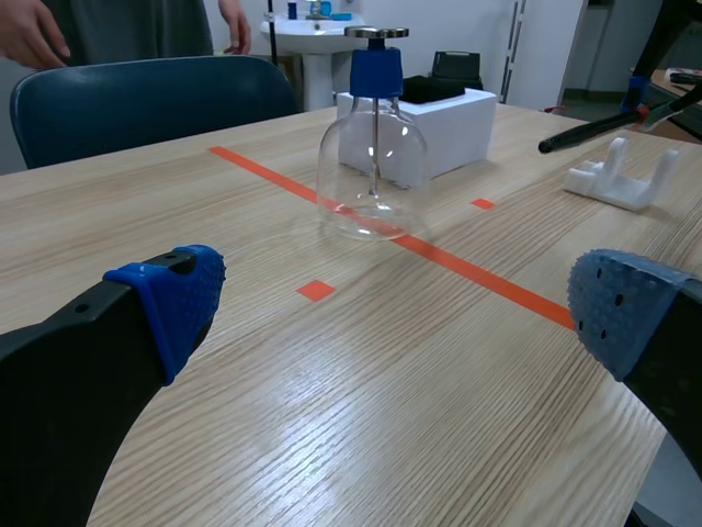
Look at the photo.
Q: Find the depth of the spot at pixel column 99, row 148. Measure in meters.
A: ~0.577 meters
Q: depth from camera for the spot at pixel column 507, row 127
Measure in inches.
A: ~26.3 inches
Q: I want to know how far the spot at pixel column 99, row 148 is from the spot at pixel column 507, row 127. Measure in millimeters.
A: ~592 millimeters
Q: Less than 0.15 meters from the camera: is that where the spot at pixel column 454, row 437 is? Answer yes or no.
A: no
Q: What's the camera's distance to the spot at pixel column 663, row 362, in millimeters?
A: ~80 millimeters
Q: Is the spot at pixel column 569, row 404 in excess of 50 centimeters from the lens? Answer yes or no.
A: no
